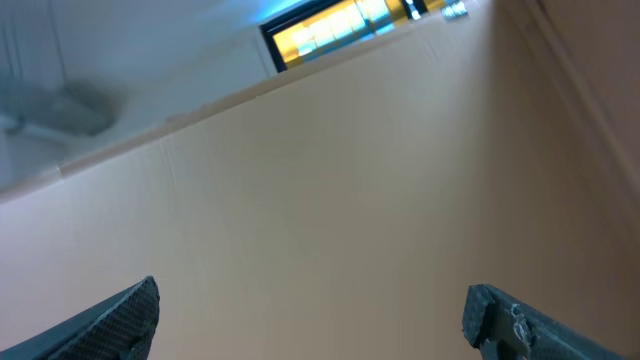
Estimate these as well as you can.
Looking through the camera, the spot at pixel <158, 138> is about 74.9 centimetres away.
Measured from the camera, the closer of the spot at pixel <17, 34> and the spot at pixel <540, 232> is the spot at pixel <540, 232>.
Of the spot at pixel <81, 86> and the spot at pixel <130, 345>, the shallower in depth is the spot at pixel <130, 345>.
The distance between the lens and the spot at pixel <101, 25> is 232.9 centimetres.
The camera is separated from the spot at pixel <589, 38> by 56.8 centimetres.
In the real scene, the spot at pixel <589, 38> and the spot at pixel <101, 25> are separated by 283.4 centimetres, point to point.
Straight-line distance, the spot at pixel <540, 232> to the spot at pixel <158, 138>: 82.7 centimetres.
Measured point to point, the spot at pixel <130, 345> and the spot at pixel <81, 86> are 291.5 centimetres apart.
